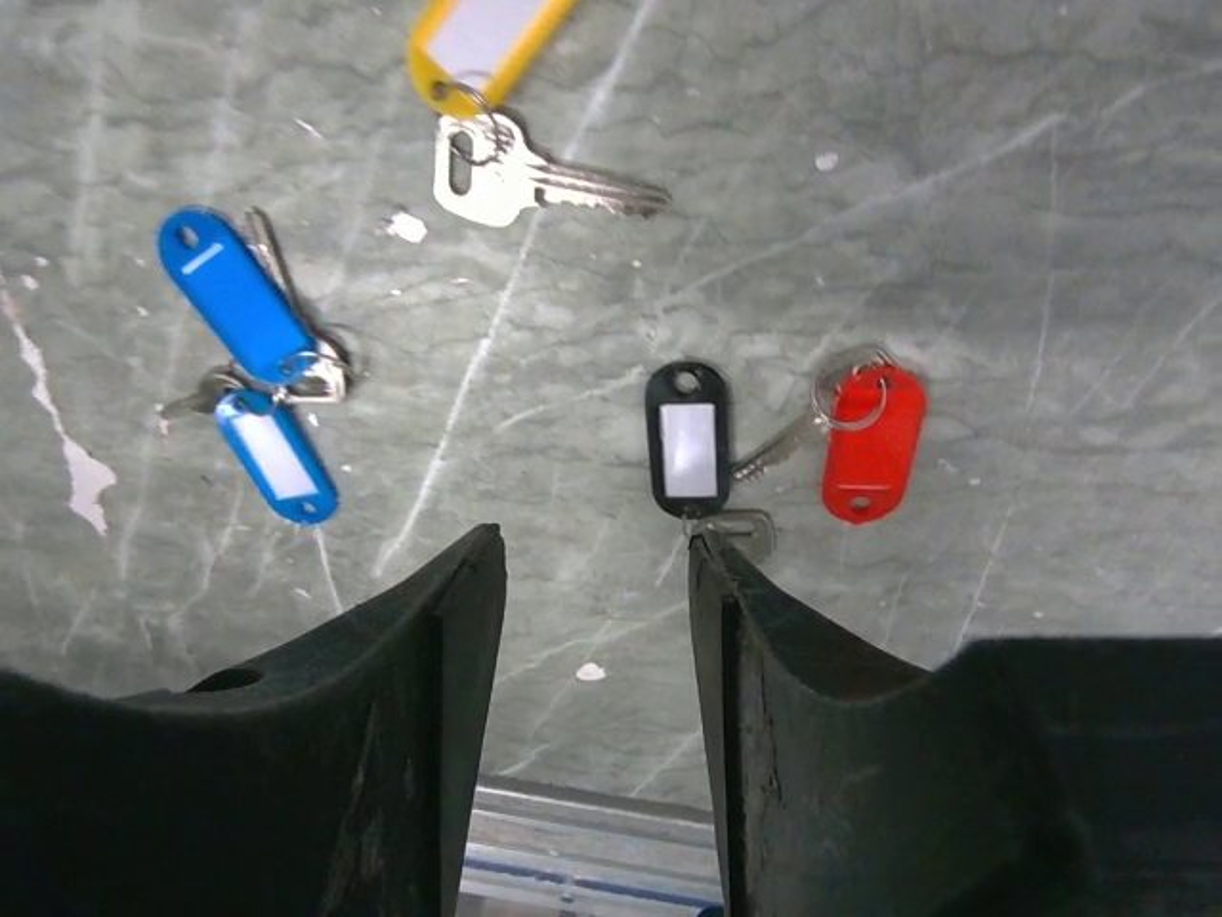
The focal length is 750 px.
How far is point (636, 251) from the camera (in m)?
0.18
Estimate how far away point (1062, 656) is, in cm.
3.6
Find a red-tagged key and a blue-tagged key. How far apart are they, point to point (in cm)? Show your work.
Red-tagged key: pixel (867, 469), depth ≈ 19.9 cm
Blue-tagged key: pixel (264, 434), depth ≈ 21.6 cm
Difference in the image plane ≈ 16.9 cm
Depth difference = 21.6 − 19.9 = 1.7 cm
Total distance = √(difference in the image plane² + depth difference²) = √(16.9² + 1.7²) = 17.0 cm
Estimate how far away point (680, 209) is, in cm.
17.1
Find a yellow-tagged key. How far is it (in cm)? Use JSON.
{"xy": [478, 46], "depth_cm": 15.3}
